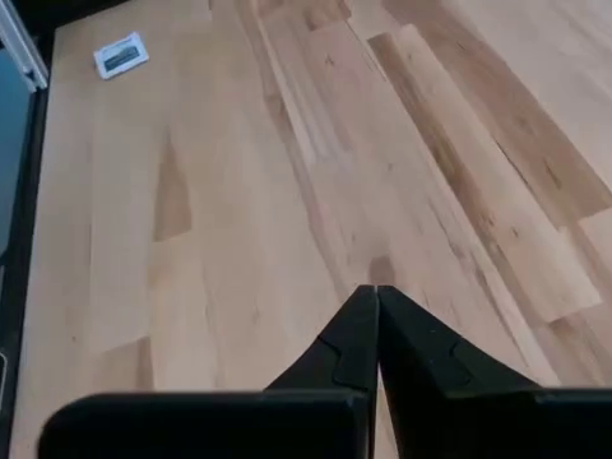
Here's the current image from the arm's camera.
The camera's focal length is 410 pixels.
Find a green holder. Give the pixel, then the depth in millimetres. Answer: I can't spot any green holder.
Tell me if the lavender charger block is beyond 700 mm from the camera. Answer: I don't see the lavender charger block anywhere in the frame.
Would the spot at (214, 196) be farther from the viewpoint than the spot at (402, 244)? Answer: yes
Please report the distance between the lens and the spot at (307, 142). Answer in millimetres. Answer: 322 mm
